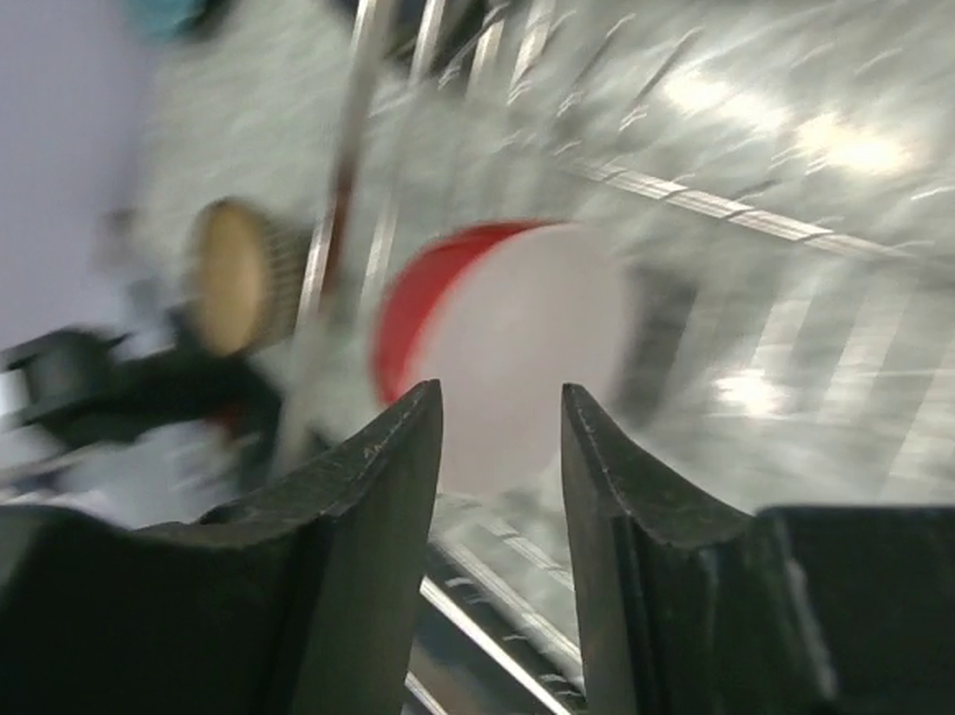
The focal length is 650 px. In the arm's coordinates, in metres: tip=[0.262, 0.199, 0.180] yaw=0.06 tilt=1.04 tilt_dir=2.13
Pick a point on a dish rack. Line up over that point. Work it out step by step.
Dish rack: pixel (788, 115)
Spot straight below the gripper: (756, 356)
Offset right in the picture ≈ 0.014 m
Offset up in the picture ≈ 0.099 m
Picture right, in the arm's axes = (cos(yaw), sin(yaw)) = (cos(0.06), sin(0.06)) = (0.998, 0.060)
Picture up, in the arm's axes = (-sin(yaw), cos(yaw)) = (-0.060, 0.998)
Move = offset right × picture right + offset up × picture up = 0.014 × (0.998, 0.060) + 0.099 × (-0.060, 0.998) = (0.008, 0.100) m
Target = tip + move = (0.262, 0.199) + (0.008, 0.100) = (0.270, 0.299) m
Length of the move = √(0.008² + 0.100²) = 0.100 m
Lined up to begin with (within 0.02 m)? 0.100 ≥ 0.02, so no
